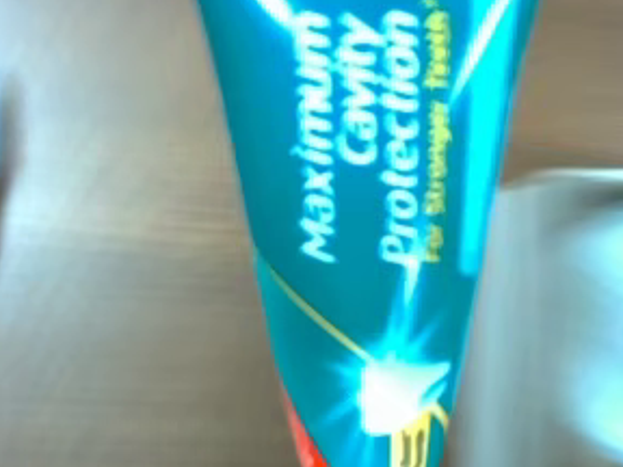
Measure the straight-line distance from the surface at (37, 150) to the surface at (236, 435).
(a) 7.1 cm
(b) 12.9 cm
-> b
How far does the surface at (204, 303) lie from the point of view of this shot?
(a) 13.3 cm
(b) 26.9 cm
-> b
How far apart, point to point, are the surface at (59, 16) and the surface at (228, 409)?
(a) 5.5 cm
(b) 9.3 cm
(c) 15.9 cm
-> c
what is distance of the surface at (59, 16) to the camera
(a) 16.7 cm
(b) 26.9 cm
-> b
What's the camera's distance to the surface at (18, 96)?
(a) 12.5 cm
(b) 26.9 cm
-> b
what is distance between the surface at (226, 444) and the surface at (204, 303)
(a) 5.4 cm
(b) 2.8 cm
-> a
